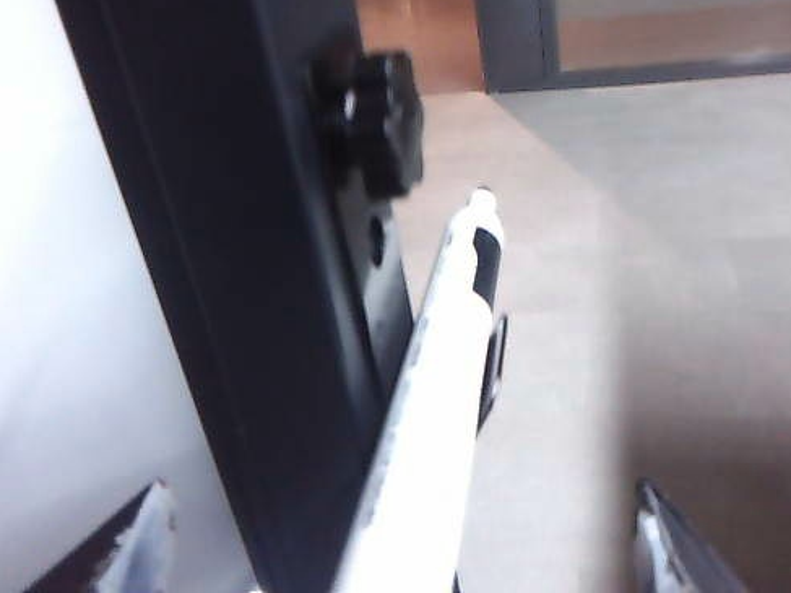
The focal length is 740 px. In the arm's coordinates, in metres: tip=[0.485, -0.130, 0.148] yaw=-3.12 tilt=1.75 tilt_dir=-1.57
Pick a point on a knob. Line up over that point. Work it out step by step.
Knob: at (371, 124)
Going straight down, the gripper lands at: (415, 545)
Gap right in the picture ~ -0.002 m
Gap up in the picture ~ 0.027 m
Picture right, in the arm's axes = (cos(yaw), sin(yaw)) = (cos(-3.12), sin(-3.12)) = (-1.000, -0.022)
Picture up, in the arm's axes = (-sin(yaw), cos(yaw)) = (0.022, -1.000)
Move = gap right * picture right + gap up * picture up = -0.002 * (-1.000, -0.022) + 0.027 * (0.022, -1.000) = (0.003, -0.027) m
Goal = tip + move = (0.485, -0.130) + (0.003, -0.027) = (0.488, -0.157) m
Length of the move = sqrt(0.003**2 + (-0.027)**2) = 0.027 m
Lined up before the move (within 0.02 m)? 0.027 >= 0.02, so no
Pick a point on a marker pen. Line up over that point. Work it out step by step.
Marker pen: at (440, 382)
Going straight down, the gripper lands at: (415, 545)
Gap right in the picture ~ 0.002 m
Gap up in the picture ~ 0.030 m
Picture right, in the arm's axes = (cos(yaw), sin(yaw)) = (cos(-3.12), sin(-3.12)) = (-1.000, -0.022)
Picture up, in the arm's axes = (-sin(yaw), cos(yaw)) = (0.022, -1.000)
Move = gap right * picture right + gap up * picture up = 0.002 * (-1.000, -0.022) + 0.030 * (0.022, -1.000) = (-0.001, -0.030) m
Goal = tip + move = (0.485, -0.130) + (-0.001, -0.030) = (0.484, -0.160) m
Length of the move = sqrt((-0.001)**2 + (-0.030)**2) = 0.030 m
Lined up before the move (within 0.02 m)? 0.030 >= 0.02, so no
